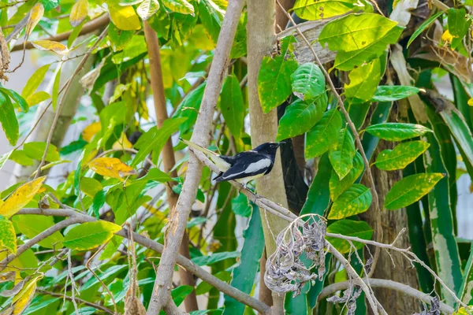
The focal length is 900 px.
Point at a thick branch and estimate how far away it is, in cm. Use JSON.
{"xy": [168, 151], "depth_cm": 201.8}
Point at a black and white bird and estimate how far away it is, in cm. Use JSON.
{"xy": [242, 162], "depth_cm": 169.6}
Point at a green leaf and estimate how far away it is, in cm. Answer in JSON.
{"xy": [355, 31], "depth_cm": 156.3}
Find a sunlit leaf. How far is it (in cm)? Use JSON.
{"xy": [396, 131], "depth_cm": 157.9}
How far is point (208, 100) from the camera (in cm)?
144.8
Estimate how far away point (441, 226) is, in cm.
185.4
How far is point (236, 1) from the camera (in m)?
1.523
